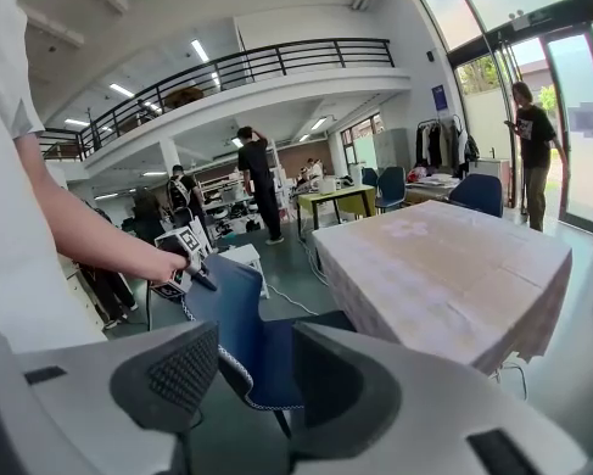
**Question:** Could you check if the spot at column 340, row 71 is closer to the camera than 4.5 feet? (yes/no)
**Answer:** no

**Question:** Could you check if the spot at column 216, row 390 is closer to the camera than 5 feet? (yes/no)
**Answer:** yes

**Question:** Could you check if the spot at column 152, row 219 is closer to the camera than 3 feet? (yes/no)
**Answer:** no

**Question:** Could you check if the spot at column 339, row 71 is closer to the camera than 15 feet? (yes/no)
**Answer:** yes

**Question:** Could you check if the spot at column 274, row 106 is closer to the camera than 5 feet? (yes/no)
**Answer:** no

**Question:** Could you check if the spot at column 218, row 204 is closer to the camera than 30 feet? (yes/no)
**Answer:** yes

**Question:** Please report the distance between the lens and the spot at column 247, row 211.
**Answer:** 12.4 feet

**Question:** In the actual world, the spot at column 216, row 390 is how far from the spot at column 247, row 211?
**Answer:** 11.0 feet

